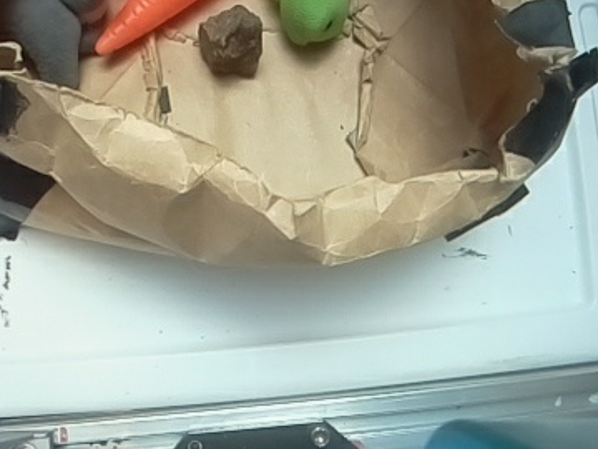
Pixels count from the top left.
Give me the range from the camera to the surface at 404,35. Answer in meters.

0.330 m

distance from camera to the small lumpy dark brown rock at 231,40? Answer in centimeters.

29.3 cm

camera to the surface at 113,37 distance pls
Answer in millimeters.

291 mm

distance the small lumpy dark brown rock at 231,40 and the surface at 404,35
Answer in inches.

4.0 in

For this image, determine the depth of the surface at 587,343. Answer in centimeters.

33.8 cm

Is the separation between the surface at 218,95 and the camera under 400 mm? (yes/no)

yes

